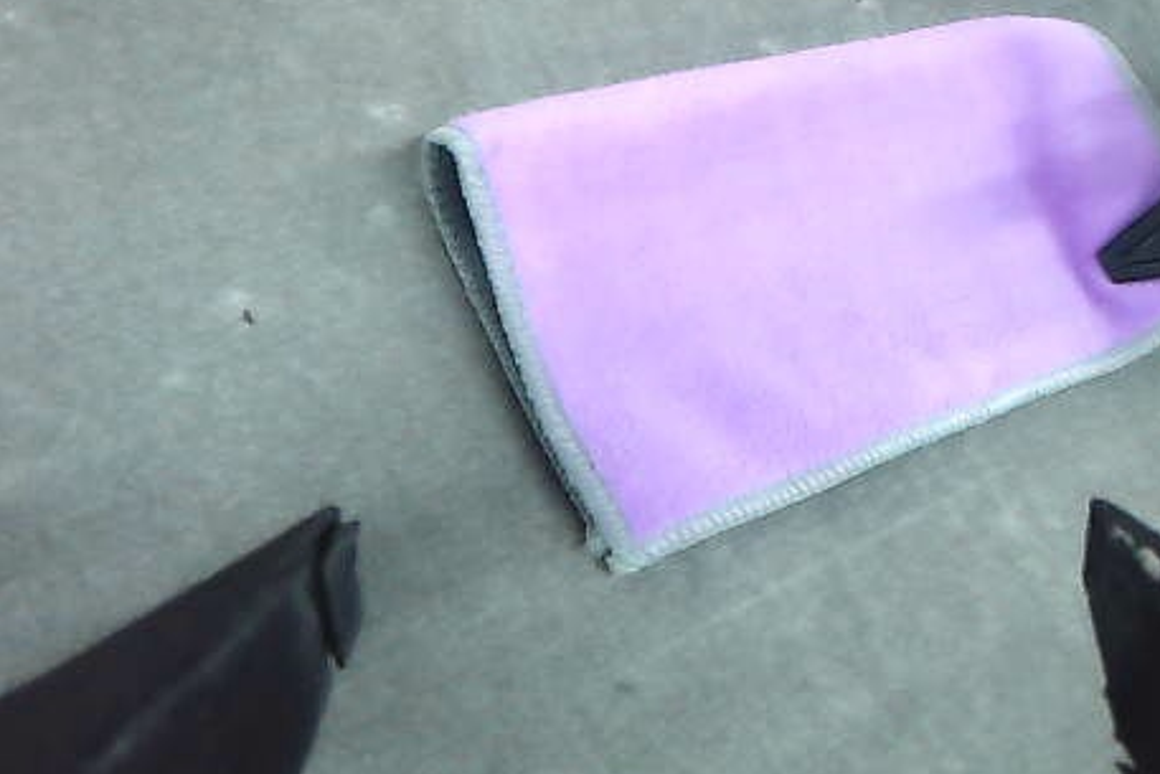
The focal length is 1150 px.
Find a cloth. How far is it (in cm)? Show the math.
Location: (755, 277)
Opposite edges: (762, 60), (922, 442)
Apparent span = sqrt((922 - 762)^2 + (442 - 60)^2) = 414 px
Actual span: about 12.3 cm
Depth = focal length * actual span / apparent span = 1150 * 12.3 / 414 = 34.2 cm
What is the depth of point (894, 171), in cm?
35.2
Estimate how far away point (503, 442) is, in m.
0.279
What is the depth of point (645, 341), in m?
0.295
